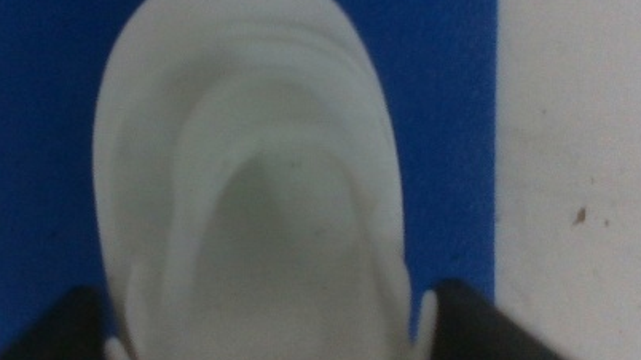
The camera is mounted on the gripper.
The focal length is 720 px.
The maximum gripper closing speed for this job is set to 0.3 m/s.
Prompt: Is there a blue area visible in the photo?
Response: Yes, a blue area is visible.

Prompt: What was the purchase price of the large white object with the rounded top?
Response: Cannot be determined from the photo.

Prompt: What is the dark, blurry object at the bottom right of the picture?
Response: Part of the gripper.

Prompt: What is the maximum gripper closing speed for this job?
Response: The maximum gripper closing speed is 0.3 m/s.

